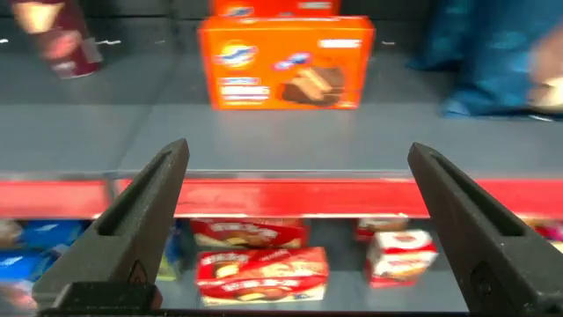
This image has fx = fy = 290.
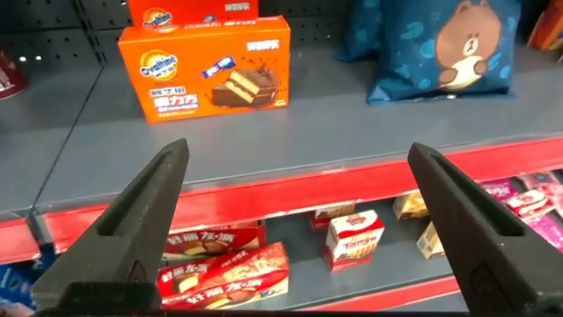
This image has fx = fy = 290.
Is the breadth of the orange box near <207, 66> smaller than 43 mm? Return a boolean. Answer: False
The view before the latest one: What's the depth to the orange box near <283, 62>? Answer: About 321 mm.
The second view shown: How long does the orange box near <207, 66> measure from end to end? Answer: About 174 mm.
